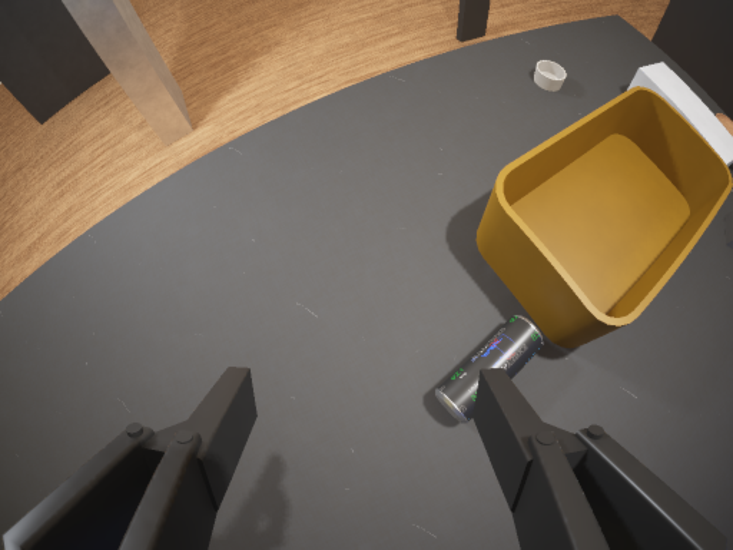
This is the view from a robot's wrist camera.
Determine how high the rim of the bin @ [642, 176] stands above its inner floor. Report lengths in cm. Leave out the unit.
11
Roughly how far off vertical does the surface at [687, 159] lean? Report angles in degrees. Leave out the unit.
0
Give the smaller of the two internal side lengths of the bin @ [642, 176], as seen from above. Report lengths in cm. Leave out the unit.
20
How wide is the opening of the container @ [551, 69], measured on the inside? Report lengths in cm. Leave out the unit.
5
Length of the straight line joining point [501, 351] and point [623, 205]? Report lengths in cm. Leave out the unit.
33
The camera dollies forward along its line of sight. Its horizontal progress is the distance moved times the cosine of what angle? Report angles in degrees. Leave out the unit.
69
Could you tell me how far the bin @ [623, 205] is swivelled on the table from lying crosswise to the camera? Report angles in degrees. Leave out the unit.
34
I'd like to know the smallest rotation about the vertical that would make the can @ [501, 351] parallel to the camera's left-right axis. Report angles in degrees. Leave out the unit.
40
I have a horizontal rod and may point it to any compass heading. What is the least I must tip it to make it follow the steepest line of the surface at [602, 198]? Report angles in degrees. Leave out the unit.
0
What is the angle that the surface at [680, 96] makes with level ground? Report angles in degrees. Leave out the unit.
1
